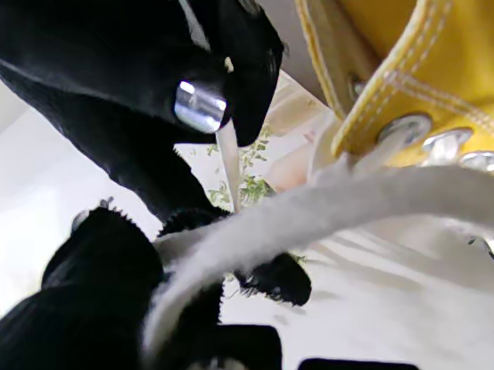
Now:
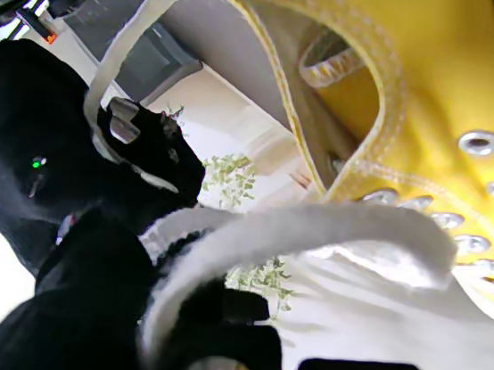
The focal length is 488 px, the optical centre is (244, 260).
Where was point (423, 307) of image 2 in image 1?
[444, 276]
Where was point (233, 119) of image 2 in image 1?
hidden
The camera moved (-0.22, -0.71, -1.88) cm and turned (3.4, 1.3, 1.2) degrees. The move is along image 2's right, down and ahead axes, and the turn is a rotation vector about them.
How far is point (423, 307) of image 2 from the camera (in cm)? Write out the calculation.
Same point in image 1: (444, 276)
Lens distortion: small
Without the rotation = (444, 276) rotated by (-3.4, -1.3, -1.2) degrees = (432, 301)
Shift in x = 432 − 423 = 9 px, too small to triangulate
Depth by eye ≈ 48.4 cm
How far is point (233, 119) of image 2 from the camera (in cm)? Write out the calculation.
Same point in image 1: hidden, so can't triangulate
Depth by eye ≈ 70.1 cm
